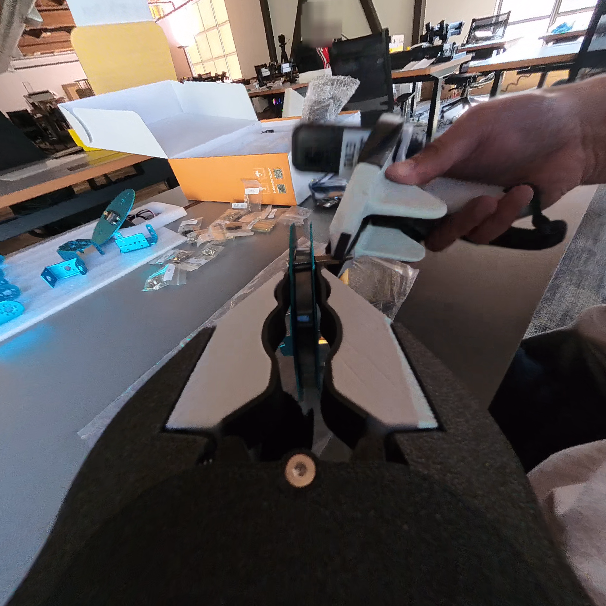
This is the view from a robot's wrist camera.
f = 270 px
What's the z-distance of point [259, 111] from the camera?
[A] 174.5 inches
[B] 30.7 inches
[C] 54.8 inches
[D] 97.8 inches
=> [A]
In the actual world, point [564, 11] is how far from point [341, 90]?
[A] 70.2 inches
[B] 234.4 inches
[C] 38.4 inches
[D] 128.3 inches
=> [B]
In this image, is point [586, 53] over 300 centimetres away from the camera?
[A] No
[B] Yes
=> [A]
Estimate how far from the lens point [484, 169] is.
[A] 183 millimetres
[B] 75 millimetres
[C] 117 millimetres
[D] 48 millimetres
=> [A]
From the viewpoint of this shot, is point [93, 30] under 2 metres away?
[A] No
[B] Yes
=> [B]
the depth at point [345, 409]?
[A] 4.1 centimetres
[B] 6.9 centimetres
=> [B]
